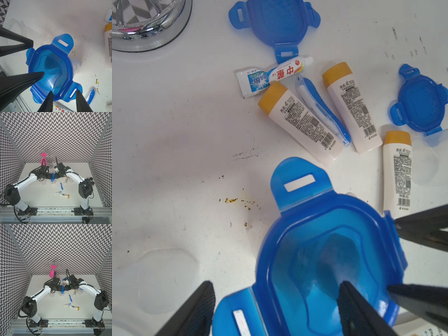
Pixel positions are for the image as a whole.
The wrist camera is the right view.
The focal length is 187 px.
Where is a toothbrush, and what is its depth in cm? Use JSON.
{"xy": [322, 110], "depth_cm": 25.7}
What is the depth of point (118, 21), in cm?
20.6
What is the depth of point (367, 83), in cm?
29.1
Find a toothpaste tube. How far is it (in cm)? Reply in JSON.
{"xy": [273, 75], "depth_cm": 24.3}
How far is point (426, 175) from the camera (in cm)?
29.4
